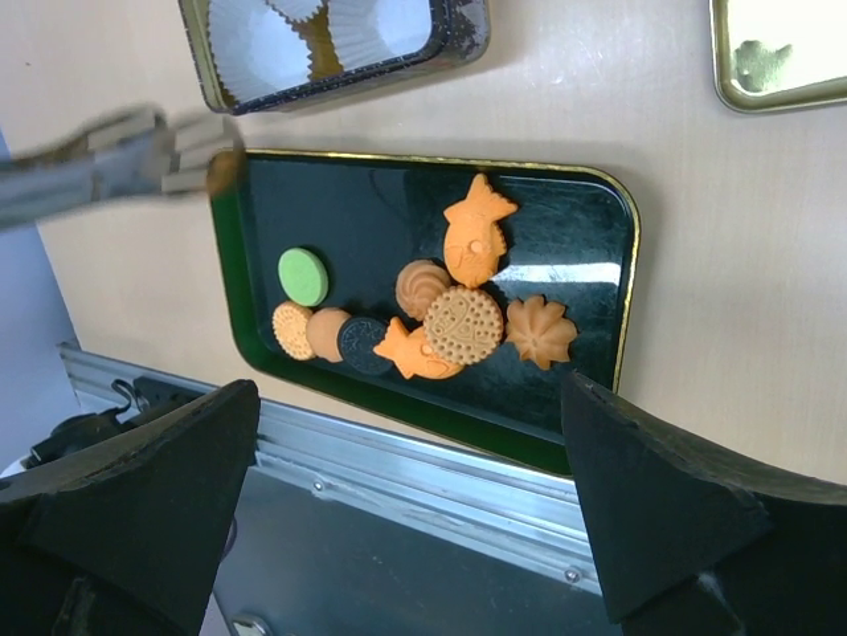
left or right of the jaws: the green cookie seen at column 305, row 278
left

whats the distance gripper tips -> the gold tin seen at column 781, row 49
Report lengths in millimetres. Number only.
205

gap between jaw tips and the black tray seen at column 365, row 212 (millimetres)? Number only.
223

